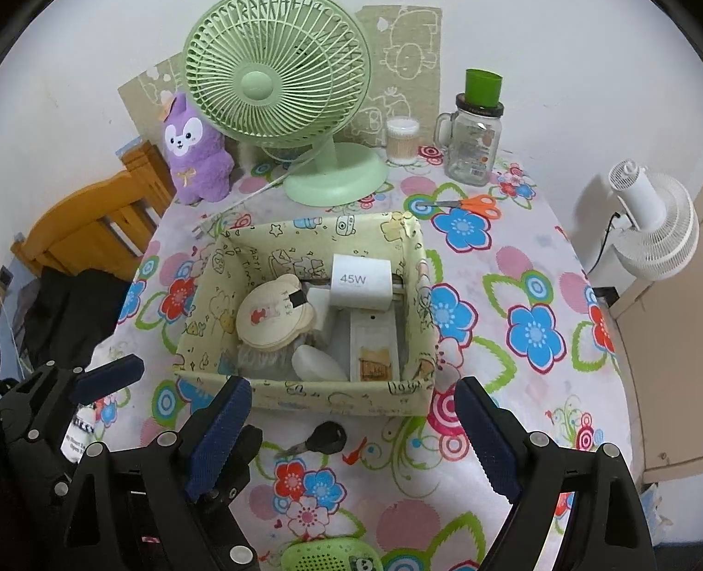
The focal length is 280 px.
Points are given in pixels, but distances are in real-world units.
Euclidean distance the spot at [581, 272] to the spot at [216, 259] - 0.457 m
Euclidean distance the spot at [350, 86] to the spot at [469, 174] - 0.242 m
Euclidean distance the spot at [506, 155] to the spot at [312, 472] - 0.609 m
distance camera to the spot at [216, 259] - 0.251 m
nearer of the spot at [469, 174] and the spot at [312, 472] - the spot at [312, 472]
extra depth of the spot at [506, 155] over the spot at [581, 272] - 0.163 m
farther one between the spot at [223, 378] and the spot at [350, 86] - the spot at [350, 86]
